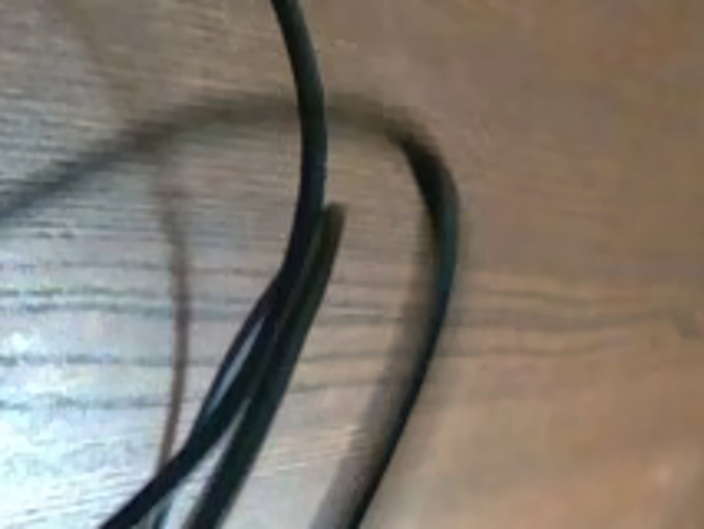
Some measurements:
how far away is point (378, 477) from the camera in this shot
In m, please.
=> 0.337 m
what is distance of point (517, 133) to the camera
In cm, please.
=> 31.2 cm
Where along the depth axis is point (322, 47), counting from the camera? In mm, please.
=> 230 mm
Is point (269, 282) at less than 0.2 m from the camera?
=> no
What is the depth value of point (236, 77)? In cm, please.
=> 21.3 cm
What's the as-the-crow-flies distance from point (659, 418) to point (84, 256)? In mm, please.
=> 411 mm
